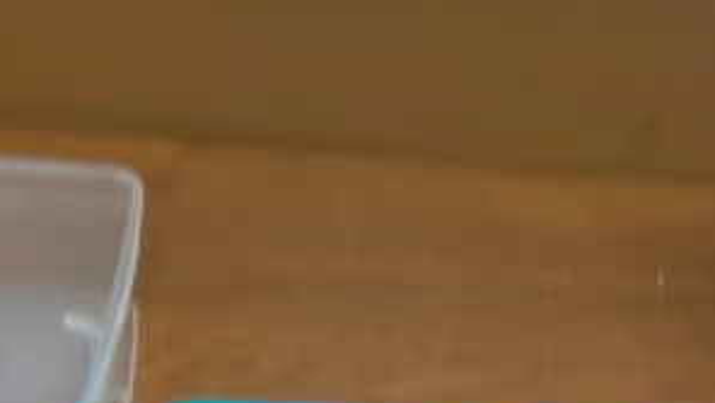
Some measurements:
### Estimate the camera's range to the spot at pixel [88, 252]. Give it in cm.
44.3

### Which is closer to where the photo was taken from, the spot at pixel [59, 261] or the spot at pixel [624, 18]?
spot at pixel [59, 261]

### What is the depth value of the spot at pixel [228, 194] (cm)?
60.4

### Tell me the distance from the viewpoint to the spot at pixel [375, 25]. Give it in cm.
62.7

### What's the depth to the spot at pixel [201, 39] (cm)?
62.3

### Estimate how far from the lens the spot at pixel [353, 339] is. Give it in cm.
49.4

### Using depth, how far is the spot at pixel [624, 18] from the spot at pixel [353, 339] (cm)?
34.2

